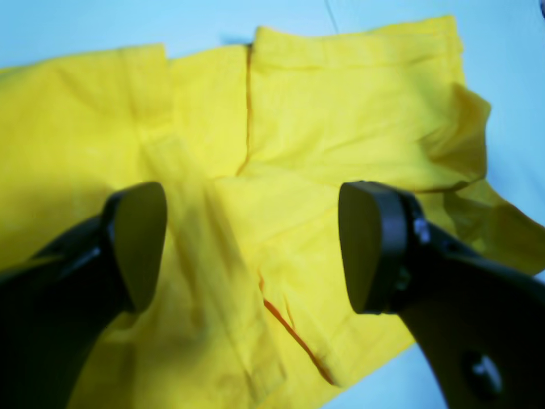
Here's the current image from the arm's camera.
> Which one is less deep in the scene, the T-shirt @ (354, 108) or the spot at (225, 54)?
The spot at (225, 54)
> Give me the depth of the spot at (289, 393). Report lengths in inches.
7.0 inches
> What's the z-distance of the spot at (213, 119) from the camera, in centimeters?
18.8 centimeters
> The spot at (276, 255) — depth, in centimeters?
18.5 centimeters
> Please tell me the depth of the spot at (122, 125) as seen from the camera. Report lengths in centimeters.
16.5 centimeters
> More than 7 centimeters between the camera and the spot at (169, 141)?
Yes
